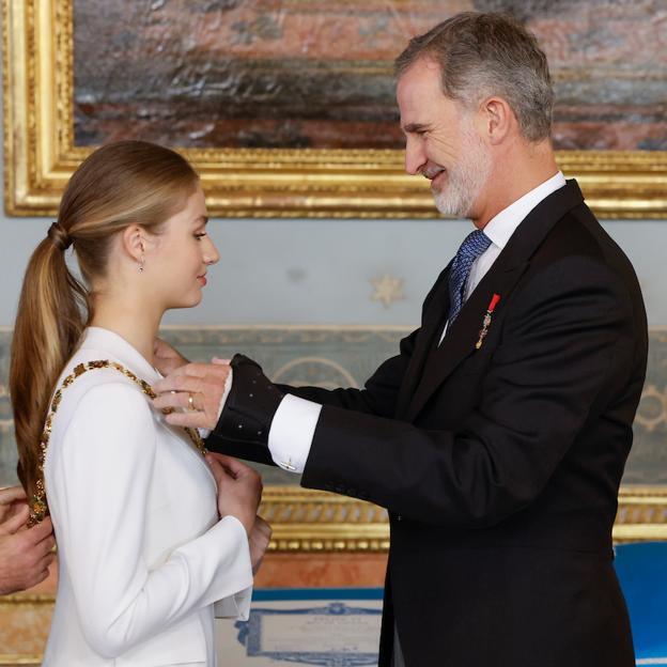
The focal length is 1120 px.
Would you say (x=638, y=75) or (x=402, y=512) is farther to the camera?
(x=638, y=75)

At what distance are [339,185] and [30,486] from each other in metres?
2.05

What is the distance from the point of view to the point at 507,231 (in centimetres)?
238

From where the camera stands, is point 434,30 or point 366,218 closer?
point 434,30

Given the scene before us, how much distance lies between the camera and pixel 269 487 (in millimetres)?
4086

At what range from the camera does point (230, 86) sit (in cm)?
401

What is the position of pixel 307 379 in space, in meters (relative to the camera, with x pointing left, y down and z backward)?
(0.10, 0.17, -4.14)

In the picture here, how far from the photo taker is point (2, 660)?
13.1 feet

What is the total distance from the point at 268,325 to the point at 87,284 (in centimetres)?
178

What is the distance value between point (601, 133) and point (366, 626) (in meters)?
1.98

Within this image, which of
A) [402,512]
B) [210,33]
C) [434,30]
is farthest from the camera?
[210,33]

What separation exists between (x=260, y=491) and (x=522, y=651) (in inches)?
23.9

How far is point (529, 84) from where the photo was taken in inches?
93.1

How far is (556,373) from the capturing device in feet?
6.81

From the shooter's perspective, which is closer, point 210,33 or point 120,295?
point 120,295

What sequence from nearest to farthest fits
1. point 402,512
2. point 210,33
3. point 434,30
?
point 402,512, point 434,30, point 210,33

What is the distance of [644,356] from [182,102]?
2260 mm

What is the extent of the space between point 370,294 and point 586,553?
209 centimetres

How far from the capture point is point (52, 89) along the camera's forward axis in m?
3.97

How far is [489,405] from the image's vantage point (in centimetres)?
211

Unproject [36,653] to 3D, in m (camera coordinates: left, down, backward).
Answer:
(1.06, 1.15, -4.02)

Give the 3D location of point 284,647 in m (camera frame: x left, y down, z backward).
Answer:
(0.16, 1.05, -3.77)

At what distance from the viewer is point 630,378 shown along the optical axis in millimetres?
2252
